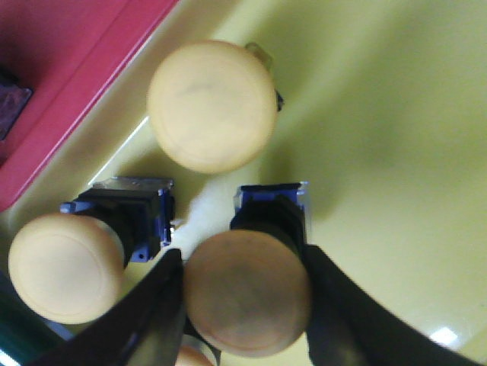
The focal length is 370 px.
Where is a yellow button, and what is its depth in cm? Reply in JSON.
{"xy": [211, 107], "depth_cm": 10.8}
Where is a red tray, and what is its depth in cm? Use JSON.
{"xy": [66, 49], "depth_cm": 18.1}
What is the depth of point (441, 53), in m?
0.171
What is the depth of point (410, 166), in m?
0.182
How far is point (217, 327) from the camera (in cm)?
9.6
